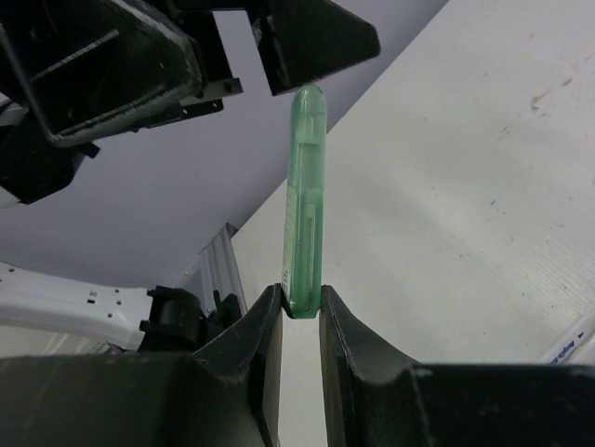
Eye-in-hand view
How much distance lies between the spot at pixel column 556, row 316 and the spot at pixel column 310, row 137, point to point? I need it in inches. 10.9 in
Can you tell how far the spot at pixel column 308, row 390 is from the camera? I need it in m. 0.424 m
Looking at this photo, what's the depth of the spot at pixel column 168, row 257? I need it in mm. 769 mm
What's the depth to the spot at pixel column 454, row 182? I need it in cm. 42.0 cm
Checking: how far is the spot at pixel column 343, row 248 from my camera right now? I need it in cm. 49.7 cm
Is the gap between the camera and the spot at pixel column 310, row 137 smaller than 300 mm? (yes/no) Yes
